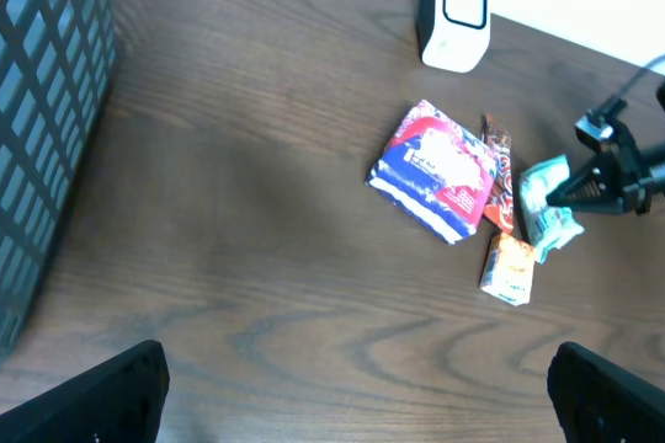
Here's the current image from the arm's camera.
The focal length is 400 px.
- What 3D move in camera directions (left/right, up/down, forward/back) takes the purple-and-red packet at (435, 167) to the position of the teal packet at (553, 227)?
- Right by 15.7 centimeters, then down by 6.9 centimeters, then forward by 3.8 centimeters
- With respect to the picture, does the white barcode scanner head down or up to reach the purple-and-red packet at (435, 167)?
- Down
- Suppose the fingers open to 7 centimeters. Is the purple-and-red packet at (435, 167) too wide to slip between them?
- Yes
